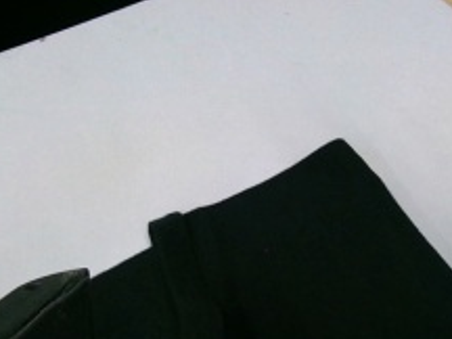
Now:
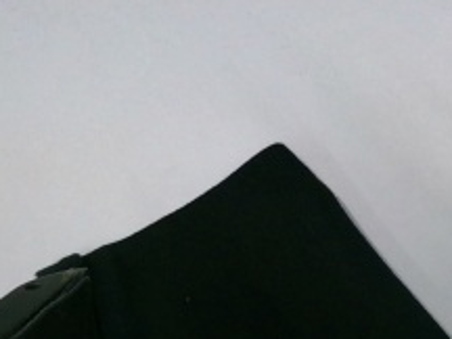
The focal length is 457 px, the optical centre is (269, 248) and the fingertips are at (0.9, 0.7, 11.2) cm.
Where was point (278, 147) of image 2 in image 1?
[340, 142]
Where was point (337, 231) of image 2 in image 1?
[384, 209]
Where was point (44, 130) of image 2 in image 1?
[147, 118]
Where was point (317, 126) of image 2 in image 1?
[368, 129]
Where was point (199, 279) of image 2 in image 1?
[275, 236]
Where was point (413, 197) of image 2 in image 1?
[444, 188]
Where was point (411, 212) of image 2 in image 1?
[442, 199]
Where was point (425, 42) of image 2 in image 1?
out of view
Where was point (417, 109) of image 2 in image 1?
[449, 122]
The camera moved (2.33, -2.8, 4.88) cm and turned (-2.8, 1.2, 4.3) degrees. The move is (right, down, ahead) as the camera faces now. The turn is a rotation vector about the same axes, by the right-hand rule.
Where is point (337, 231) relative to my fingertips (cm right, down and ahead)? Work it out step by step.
Same point in image 1: (384, 209)
Lens distortion: small
Corrected for the turn = (384, 209) rotated by (2.8, -1.2, -4.3) degrees = (370, 178)
Disparity in y = 178 − 231 = -53 px
Pixels from centre = 178 − 248 = -70 px
Depth = (focal length × move down − pixels from centre × move ahead) ÷ disparity = (457 × (-2.8) − (-70) × 4.88) ÷ (-53) = (-1279.6 − (-341.6)) ÷ (-53) = -938 ÷ (-53) = 17.7 cm
Right of the camera = (x − centre x) × depth ÷ focal length = (337 − 269) × 17.7 ÷ 457 = 2.6 cm
Down from the camera = (y − centre y) × depth ÷ focal length = (231 − 248) × 17.7 ÷ 457 = -0.7 cm
From the fingertips = (right, down, depth) − fingertips = (2.6, -0.7, 17.7) − (0.9, 0.7, 11.2) = (1.7, -1.4, 6.5) cm
Would the fingertips close on that exact spot? no
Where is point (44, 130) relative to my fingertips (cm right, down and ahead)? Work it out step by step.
Same point in image 1: (147, 118)
Lens distortion: small
Corrected for the turn = (147, 118) rotated by (2.8, -1.2, -4.3) degrees = (124, 103)
Disparity in x = 124 − 44 = 80 px
Pixels from centre = 124 − 269 = -145 px
Depth = (focal length × move right − pixels from centre × move ahead) ÷ disparity = (457 × 2.33 − (-145) × 4.88) ÷ 80 = (1064.81 − (-707.6)) ÷ 80 = 1772.41 ÷ 80 = 22.2 cm
Right of the camera = (x − centre x) × depth ÷ focal length = (44 − 269) × 22.2 ÷ 457 = -10.9 cm
Down from the camera = (y − centre y) × depth ÷ focal length = (130 − 248) × 22.2 ÷ 457 = -5.7 cm
From the fingertips = (right, down, depth) − fingertips = (-10.9, -5.7, 22.2) − (0.9, 0.7, 11.2) = (-11.8, -6.4, 11.0) cm
Would the fingertips close on that exact spot? no
